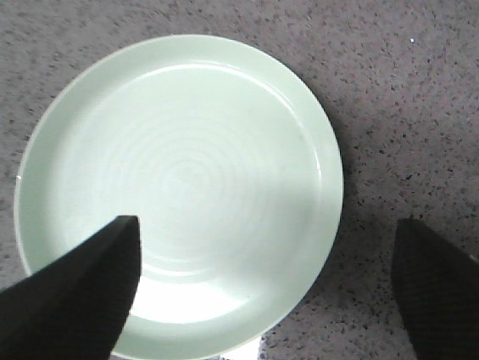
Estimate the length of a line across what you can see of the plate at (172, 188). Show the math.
Physical span ≈ 19.3 cm
Edge pixels: (56, 98), (306, 292)
Span in the image = √((306 - 56)² + (292 - 98)²) = 316 px
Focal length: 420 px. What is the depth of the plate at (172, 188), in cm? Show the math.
Depth = focal length · physical span / span in the image = 420 · 19.3 / 316 = 25.7 cm
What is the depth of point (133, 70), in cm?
27.4
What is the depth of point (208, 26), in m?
0.288
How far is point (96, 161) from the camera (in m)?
0.265
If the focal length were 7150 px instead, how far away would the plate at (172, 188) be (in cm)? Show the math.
Depth = focal length · physical span / span in the image = 7150 · 19.3 / 316 = 436.7 cm
